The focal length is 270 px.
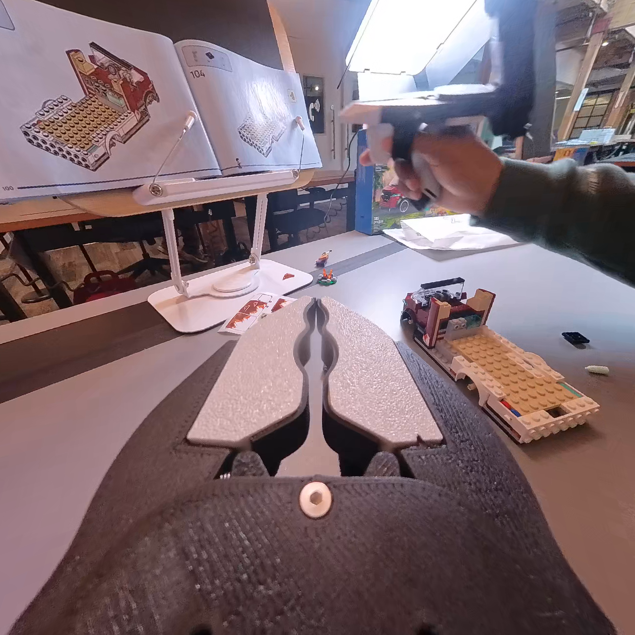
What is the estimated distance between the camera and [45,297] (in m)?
2.162

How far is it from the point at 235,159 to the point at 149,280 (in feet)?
7.710

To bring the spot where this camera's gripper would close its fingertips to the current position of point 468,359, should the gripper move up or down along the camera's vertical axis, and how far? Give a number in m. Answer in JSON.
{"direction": "down", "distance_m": 0.047}

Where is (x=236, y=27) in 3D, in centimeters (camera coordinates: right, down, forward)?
(-9.7, -34.4, 31.7)

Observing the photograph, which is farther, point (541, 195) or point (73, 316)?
point (73, 316)

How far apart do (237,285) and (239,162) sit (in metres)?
0.170

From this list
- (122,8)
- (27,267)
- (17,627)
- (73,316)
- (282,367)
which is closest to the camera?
(17,627)

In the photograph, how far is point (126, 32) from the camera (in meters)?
0.238

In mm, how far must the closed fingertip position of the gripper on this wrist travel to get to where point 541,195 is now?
283

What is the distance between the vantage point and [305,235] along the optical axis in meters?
2.565

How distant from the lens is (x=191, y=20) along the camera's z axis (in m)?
0.281

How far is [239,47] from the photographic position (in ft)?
1.051

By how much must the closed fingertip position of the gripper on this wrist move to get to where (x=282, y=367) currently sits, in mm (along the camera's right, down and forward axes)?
(-11, 25, -59)

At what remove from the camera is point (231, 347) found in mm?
93

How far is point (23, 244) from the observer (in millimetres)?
1196

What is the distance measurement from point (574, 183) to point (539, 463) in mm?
263

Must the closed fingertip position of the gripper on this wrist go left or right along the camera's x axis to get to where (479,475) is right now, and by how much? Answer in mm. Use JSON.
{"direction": "right", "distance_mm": 35}

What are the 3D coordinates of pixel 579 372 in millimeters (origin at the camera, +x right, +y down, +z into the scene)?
(241, 50, 244)

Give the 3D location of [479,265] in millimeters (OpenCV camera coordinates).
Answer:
(283, -91, 467)

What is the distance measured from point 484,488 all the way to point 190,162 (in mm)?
344

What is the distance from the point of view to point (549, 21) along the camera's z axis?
0.848 meters

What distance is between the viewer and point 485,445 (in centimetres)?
6.3

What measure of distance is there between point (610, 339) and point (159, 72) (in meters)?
0.531

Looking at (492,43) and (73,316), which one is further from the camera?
(73,316)

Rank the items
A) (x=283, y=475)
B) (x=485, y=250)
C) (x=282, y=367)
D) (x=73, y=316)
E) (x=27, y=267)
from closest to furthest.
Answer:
(x=282, y=367) → (x=283, y=475) → (x=73, y=316) → (x=485, y=250) → (x=27, y=267)

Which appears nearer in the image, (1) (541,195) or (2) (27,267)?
(1) (541,195)

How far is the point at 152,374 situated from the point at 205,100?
11.63 inches
